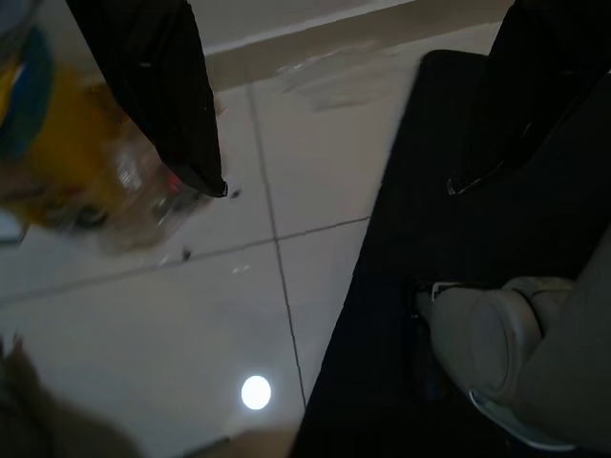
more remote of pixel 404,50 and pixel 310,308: Pixel 404,50.
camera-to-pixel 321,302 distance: 60 cm.
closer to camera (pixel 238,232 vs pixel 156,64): Pixel 156,64.
